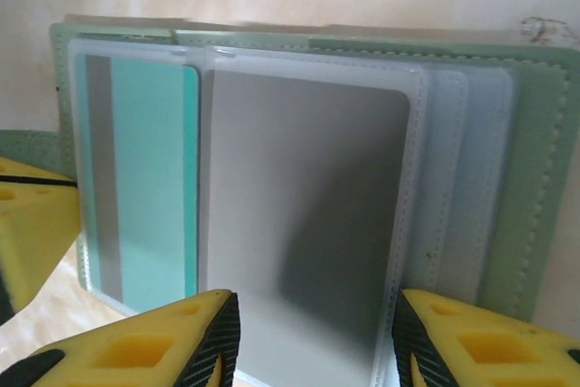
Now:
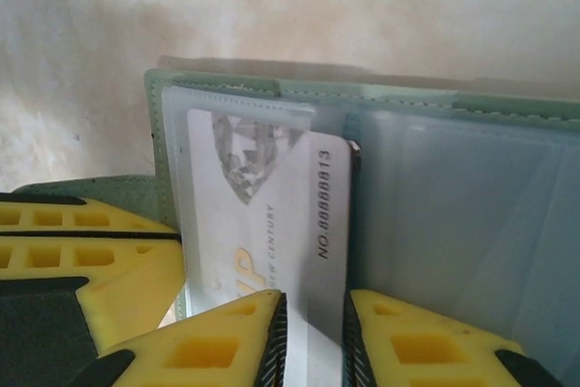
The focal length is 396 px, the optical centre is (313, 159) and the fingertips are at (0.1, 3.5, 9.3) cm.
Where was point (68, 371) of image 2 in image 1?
out of view
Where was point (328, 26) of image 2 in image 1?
out of view
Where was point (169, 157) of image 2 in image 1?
[72, 109]
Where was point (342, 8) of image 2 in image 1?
out of view
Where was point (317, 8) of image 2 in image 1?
out of view
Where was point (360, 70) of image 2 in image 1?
[251, 15]
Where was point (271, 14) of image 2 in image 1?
out of view
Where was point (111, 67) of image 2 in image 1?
[15, 25]
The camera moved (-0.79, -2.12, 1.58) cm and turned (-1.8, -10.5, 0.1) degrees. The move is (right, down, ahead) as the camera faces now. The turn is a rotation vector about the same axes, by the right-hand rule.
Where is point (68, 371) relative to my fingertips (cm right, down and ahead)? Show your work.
In image 1: out of view, so can't triangulate
Estimated depth ≈ 10.0 cm
Right of the camera = (x - centre x) · depth / focal length = (68 - 313) · 10.0 / 396 = -6.2 cm
Down from the camera = (y - centre y) · depth / focal length = (371 - 159) · 10.0 / 396 = 5.4 cm
From the fingertips = (right, down, depth) - fingertips = (-6.2, 5.4, 10.0) - (0.1, 3.5, 9.3) = (-6.3, 1.9, 0.7) cm
Between the fingers? no
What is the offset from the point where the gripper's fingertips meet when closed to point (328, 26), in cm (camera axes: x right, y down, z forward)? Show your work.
In image 1: out of view, so can't triangulate
Estimated depth ≈ 9.0 cm
Right of the camera = (x - centre x) · depth / focal length = (328 - 313) · 9.0 / 396 = 0.3 cm
Down from the camera = (y - centre y) · depth / focal length = (26 - 159) · 9.0 / 396 = -3.0 cm
From the fingertips = (right, down, depth) - fingertips = (0.3, -3.0, 9.0) - (0.1, 3.5, 9.3) = (0.2, -6.5, -0.3) cm
Between the fingers? no
